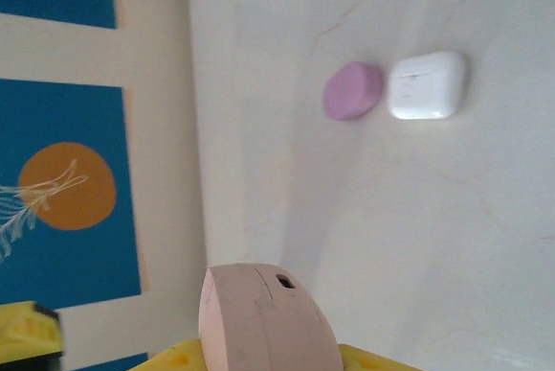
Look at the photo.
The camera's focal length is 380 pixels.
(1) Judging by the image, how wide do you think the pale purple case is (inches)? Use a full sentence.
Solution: A grasp on the pale purple case requires a jaw opening of about 2.2 inches.
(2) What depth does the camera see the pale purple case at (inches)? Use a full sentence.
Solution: From the lens, the pale purple case is about 12.5 inches away.
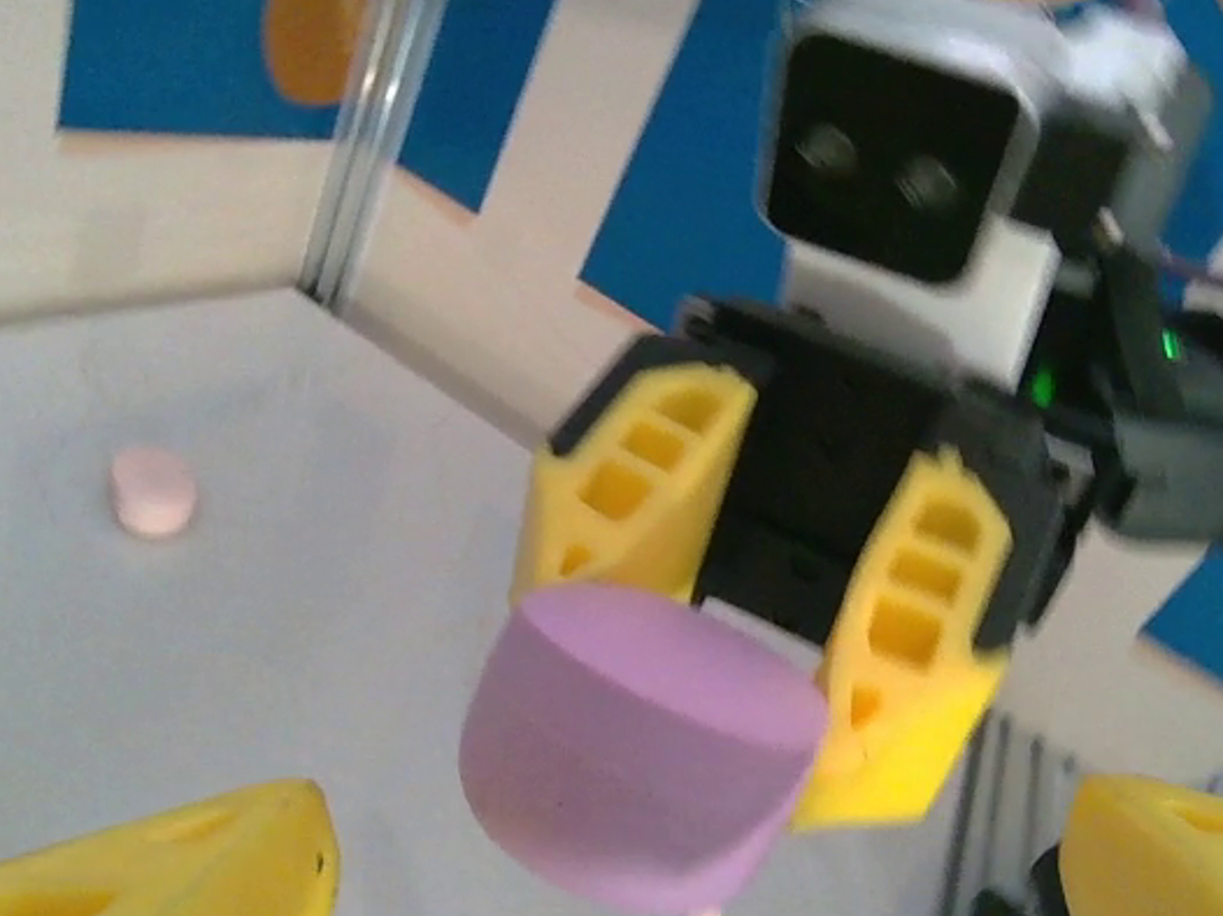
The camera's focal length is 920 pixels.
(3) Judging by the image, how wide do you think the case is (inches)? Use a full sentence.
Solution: A grasp on the case requires a jaw opening of about 1.4 inches.
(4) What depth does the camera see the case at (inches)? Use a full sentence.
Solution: From the lens, the case is about 3.5 inches away.
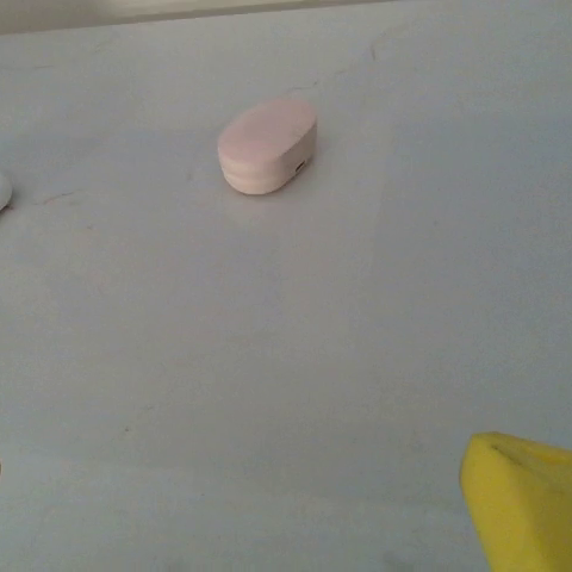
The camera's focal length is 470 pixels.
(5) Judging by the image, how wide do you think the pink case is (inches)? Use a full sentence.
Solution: A grasp on the pink case requires a jaw opening of about 2.1 inches.
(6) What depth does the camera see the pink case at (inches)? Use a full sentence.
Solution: From the lens, the pink case is about 9.0 inches away.
